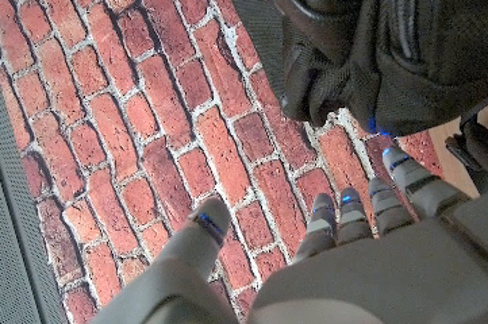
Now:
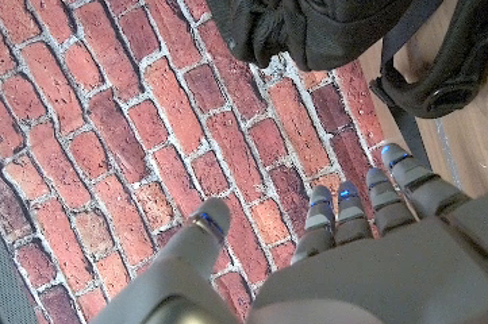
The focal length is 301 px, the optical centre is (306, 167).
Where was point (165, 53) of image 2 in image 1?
[217, 102]
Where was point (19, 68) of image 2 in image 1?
[86, 117]
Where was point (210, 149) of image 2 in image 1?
[255, 199]
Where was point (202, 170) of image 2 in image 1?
[246, 221]
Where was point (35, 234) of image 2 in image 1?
[85, 278]
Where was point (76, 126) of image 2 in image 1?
[130, 172]
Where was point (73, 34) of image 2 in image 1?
[135, 85]
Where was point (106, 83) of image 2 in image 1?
[160, 131]
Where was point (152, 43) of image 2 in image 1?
[205, 93]
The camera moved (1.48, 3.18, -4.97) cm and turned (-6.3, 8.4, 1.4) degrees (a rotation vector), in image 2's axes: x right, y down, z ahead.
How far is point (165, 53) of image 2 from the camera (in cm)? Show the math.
In image 1: (217, 102)
Lens distortion: small, but non-square pixels can throw off triangulation
Depth: about 59.8 cm
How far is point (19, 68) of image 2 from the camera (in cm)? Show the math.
In image 1: (86, 117)
Lens distortion: small, but non-square pixels can throw off triangulation
Depth: about 60.2 cm
